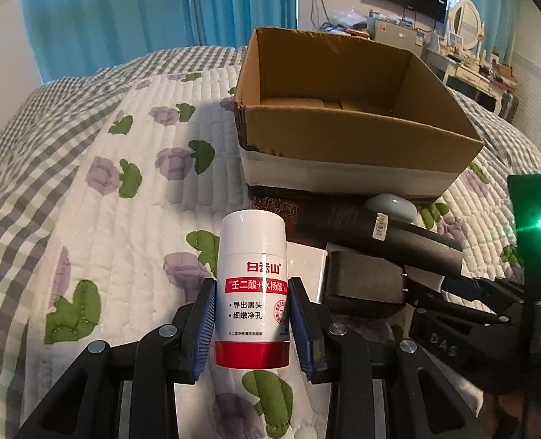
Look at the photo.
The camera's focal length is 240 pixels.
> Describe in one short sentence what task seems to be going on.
A gripper is picking up or moving a white and red bottle.
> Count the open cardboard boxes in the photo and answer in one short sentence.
There is one open cardboard box.
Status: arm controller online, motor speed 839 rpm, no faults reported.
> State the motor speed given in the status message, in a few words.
839 rpm
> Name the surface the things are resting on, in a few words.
A quilted floral bed cover
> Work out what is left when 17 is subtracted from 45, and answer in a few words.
28
> Point [327, 184] and the open cardboard box seen at [354, 128]: distance? Answer in a sentence.
As the crow flies, point [327, 184] to the open cardboard box seen at [354, 128] is 0.060 meters.
